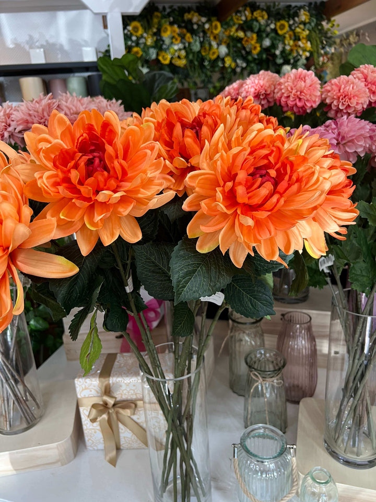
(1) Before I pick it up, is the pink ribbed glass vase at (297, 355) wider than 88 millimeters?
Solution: no
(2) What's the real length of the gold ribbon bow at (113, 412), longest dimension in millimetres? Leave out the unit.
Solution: 179
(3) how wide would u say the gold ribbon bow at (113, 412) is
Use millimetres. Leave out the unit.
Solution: 88
